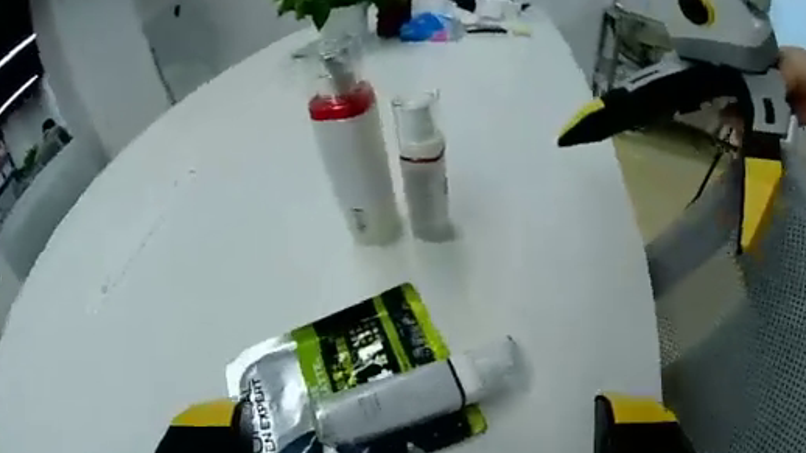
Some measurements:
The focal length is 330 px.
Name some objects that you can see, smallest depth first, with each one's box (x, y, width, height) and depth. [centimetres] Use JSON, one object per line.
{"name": "small white bottle", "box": [314, 338, 203, 107], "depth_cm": 16.0}
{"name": "small white bottle", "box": [308, 40, 93, 204], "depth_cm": 18.2}
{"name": "small white bottle", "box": [392, 92, 61, 149], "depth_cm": 20.1}
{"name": "blue plastic package", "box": [400, 12, 54, 30], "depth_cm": 68.0}

